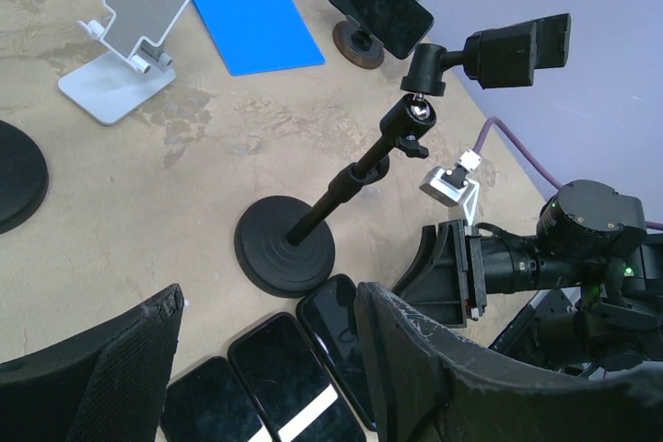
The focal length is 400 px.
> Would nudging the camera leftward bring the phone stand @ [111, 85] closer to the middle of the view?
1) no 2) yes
2
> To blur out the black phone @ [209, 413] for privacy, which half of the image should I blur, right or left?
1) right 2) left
2
